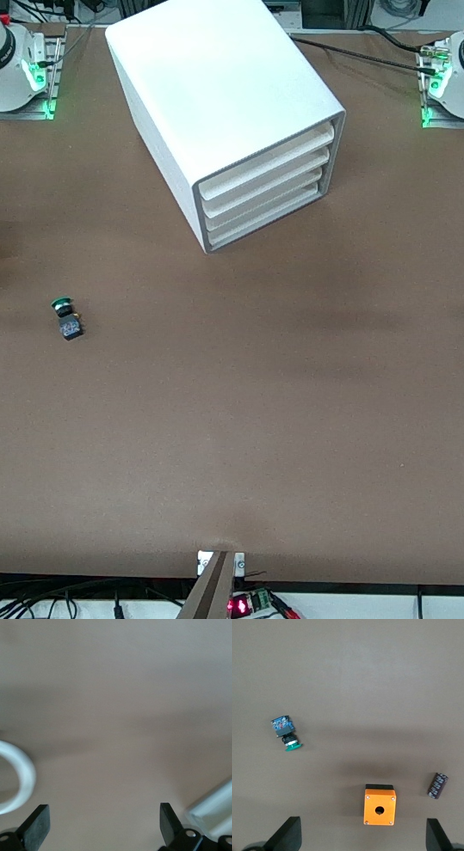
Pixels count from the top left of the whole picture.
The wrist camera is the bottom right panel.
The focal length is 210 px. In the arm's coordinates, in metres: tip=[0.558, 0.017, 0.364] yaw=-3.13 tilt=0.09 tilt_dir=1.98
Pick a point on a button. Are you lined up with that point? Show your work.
Button: at (286, 733)
Where the gripper would land: (368, 740)
Gap right in the picture ≈ -0.185 m
Gap up in the picture ≈ 0.024 m
Picture right, in the arm's axes = (cos(yaw), sin(yaw)) = (cos(-3.13), sin(-3.13)) = (-1.000, -0.012)
Picture up, in the arm's axes = (-sin(yaw), cos(yaw)) = (0.012, -1.000)
Move = gap right × picture right + gap up × picture up = -0.185 × (-1.000, -0.012) + 0.024 × (0.012, -1.000) = (0.185, -0.022) m
Goal = tip + move = (0.558, 0.017) + (0.185, -0.022) = (0.743, -0.005) m
Length of the move = √(0.185² + (-0.022)²) = 0.186 m
Lined up (within 0.02 m)? 0.186 ≥ 0.02, so no
